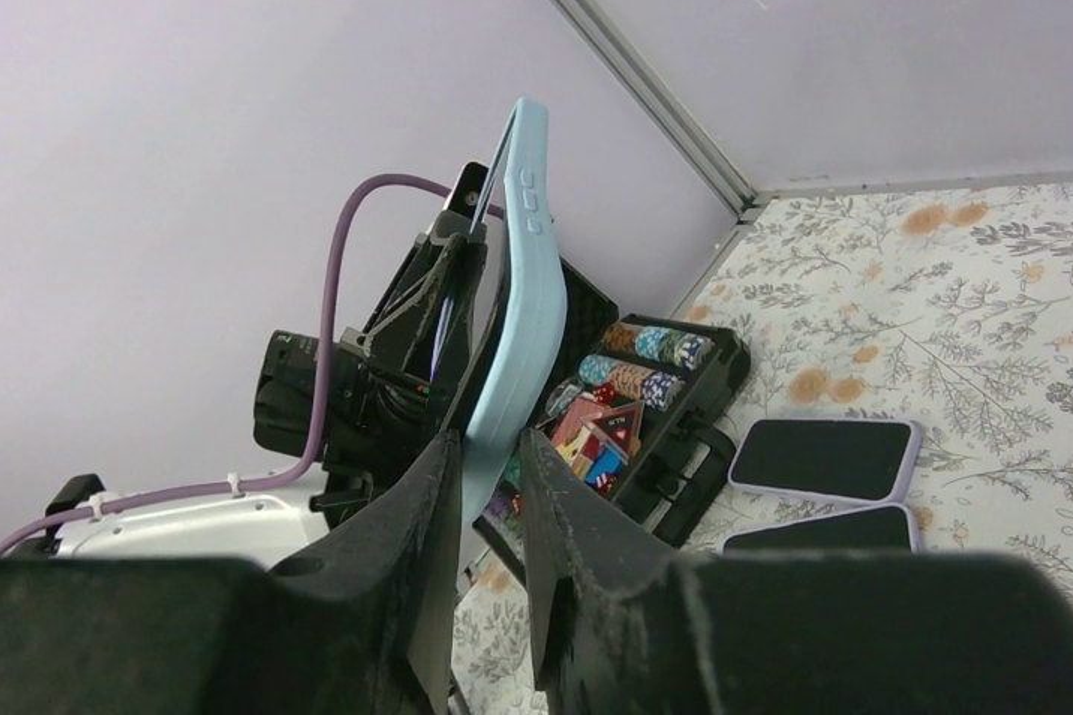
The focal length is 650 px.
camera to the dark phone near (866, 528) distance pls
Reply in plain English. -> From the lens, the dark phone near (866, 528) is about 46.1 centimetres away.
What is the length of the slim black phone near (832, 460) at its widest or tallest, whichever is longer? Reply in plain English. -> End to end, the slim black phone near (832, 460) spans about 14.9 centimetres.
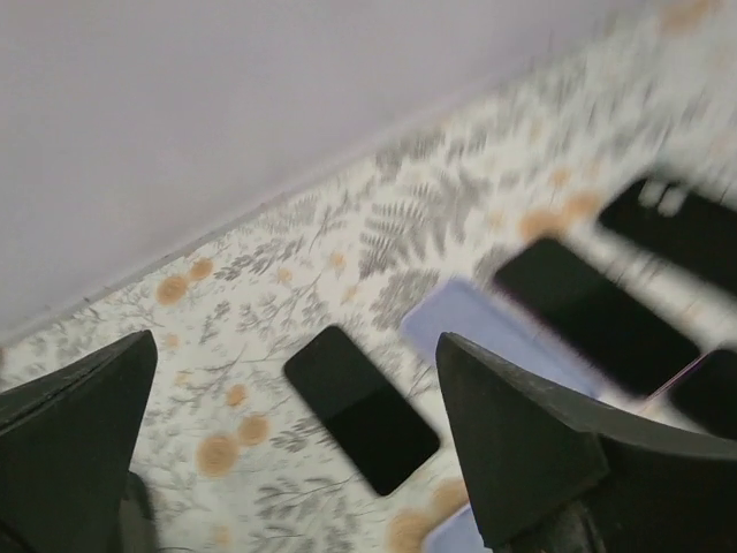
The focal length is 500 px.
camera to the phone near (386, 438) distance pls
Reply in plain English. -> From the lens, the phone near (386, 438) is about 39.6 centimetres away.
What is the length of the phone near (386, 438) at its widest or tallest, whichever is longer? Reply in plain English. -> End to end, the phone near (386, 438) spans about 14.4 centimetres.
